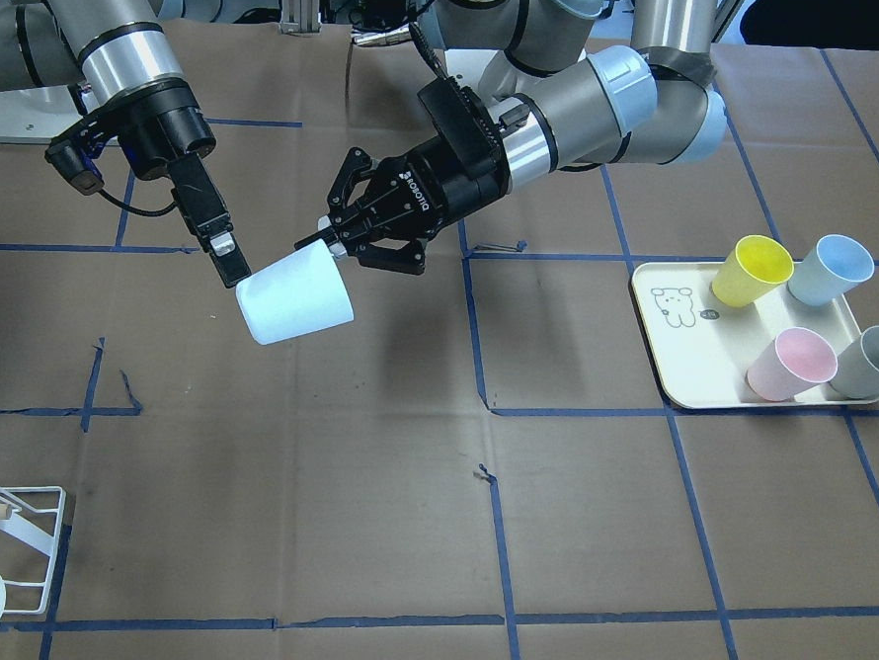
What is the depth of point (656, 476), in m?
0.833
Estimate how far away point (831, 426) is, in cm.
87.5
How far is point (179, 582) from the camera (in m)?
0.746
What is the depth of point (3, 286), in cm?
92.0
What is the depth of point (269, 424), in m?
0.839
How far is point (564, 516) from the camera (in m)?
0.805
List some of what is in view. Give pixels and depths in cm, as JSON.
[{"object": "pink ikea cup", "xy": [798, 360], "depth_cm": 87.7}, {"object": "cream serving tray", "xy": [705, 348], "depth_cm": 92.3}, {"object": "yellow ikea cup", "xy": [756, 265], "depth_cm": 94.4}]
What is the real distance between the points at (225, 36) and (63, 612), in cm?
91.6
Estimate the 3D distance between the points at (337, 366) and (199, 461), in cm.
20.6
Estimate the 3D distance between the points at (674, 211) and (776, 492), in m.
0.425
